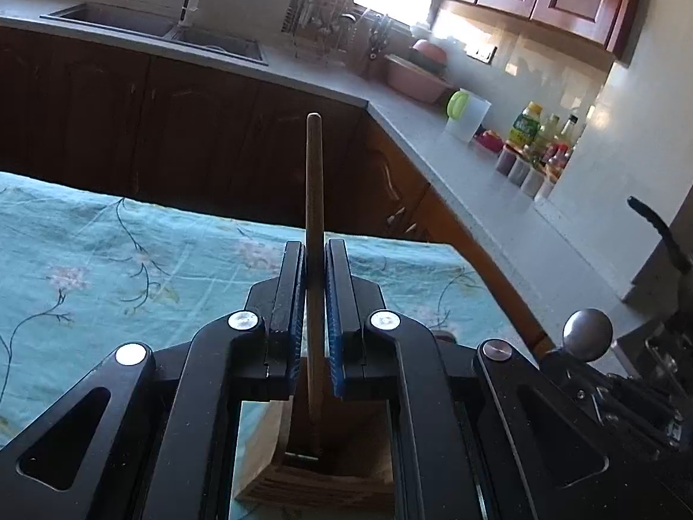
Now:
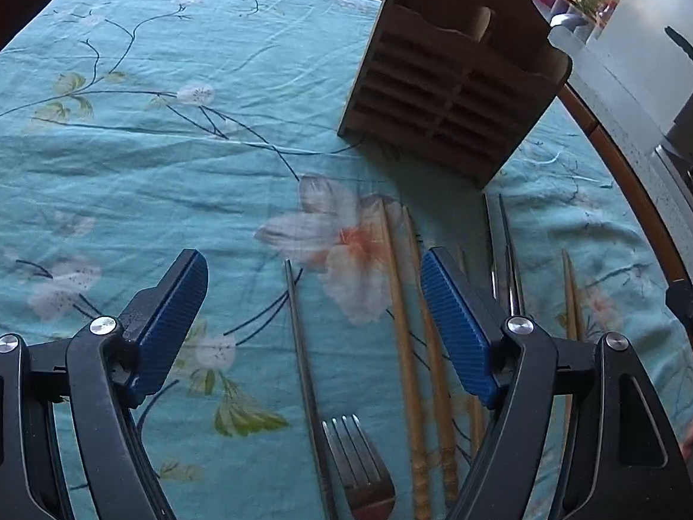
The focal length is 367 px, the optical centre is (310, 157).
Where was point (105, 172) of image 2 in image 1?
out of view
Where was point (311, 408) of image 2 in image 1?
out of view
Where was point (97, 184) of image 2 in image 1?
out of view
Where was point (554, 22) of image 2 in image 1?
[499, 181]
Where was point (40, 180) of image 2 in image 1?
out of view
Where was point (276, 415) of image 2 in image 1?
out of view
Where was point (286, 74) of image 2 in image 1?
hidden
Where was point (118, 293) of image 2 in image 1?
out of view
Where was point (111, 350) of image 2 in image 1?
on the gripper
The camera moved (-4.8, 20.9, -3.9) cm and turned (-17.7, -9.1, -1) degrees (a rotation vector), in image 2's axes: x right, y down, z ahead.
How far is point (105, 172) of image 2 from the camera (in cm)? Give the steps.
Same point in image 1: out of view, so can't triangulate
Depth by eye ~ 20.8 cm
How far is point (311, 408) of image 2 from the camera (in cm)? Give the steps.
Same point in image 1: out of view, so can't triangulate
Depth by eye ~ 14.7 cm
